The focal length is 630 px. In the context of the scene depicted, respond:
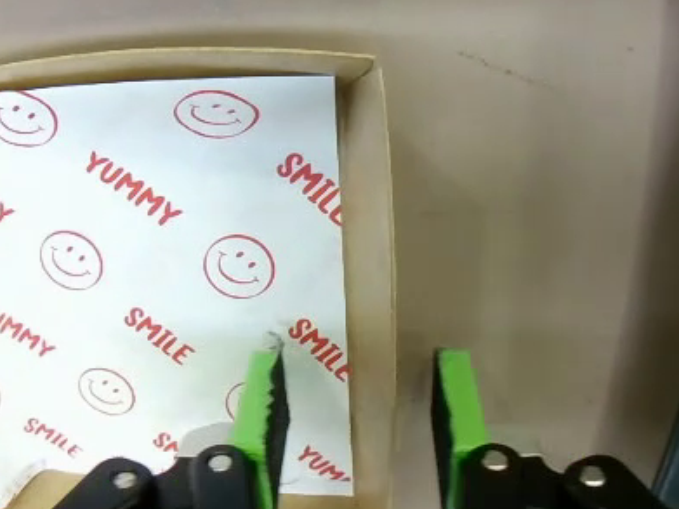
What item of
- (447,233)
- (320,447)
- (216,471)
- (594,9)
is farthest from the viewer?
(320,447)

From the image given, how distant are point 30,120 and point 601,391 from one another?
163mm

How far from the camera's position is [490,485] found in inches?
3.85

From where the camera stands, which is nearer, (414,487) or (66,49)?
(66,49)

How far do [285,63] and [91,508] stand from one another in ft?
0.31

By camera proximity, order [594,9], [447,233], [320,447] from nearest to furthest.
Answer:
[594,9] < [447,233] < [320,447]

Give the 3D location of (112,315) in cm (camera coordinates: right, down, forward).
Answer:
(-6.2, 1.7, 16.3)

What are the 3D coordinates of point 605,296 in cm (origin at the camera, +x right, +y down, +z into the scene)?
(6.9, 1.1, 15.3)

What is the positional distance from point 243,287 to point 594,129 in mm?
94

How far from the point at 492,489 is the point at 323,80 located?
0.284 ft

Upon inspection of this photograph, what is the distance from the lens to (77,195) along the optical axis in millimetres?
141

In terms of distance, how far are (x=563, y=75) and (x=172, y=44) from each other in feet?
0.29

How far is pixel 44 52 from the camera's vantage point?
0.455 feet

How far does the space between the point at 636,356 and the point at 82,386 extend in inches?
6.28

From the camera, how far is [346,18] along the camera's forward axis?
5.16 inches

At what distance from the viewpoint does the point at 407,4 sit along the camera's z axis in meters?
0.13

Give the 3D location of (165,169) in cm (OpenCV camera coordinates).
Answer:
(-3.9, -1.9, 13.8)

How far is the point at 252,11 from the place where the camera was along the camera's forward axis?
0.433ft

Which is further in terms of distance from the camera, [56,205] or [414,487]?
[414,487]

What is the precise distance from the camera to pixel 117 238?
15.0 cm

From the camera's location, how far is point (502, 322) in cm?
15.8

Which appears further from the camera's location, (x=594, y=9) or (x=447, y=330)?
(x=447, y=330)

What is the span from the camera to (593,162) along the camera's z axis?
13.9 centimetres
